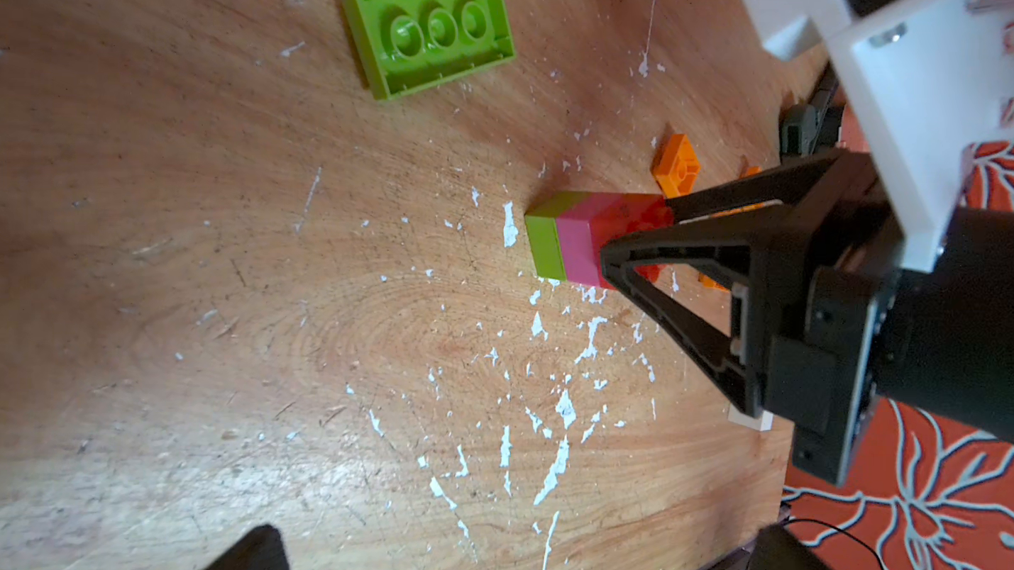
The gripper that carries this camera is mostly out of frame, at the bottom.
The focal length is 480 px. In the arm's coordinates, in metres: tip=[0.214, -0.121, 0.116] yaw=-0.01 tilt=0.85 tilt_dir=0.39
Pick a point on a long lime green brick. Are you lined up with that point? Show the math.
Long lime green brick: at (430, 28)
Spot straight below the gripper: (300, 399)
Offset right in the image: about 0.049 m
Offset up in the image: about 0.119 m
Image right, in the arm's axes = (cos(yaw), sin(yaw)) = (cos(-0.01), sin(-0.01)) = (1.000, -0.010)
Image up, in the arm's axes = (-sin(yaw), cos(yaw)) = (0.010, 1.000)
Move = offset right * image right + offset up * image up = 0.049 * (1.000, -0.010) + 0.119 * (0.010, 1.000) = (0.050, 0.119) m
New position = tip + move = (0.214, -0.121) + (0.050, 0.119) = (0.264, -0.002) m
Length of the move = sqrt(0.050^2 + 0.119^2) = 0.129 m
Lined up (within 0.02 m)? 0.129 >= 0.02, so no
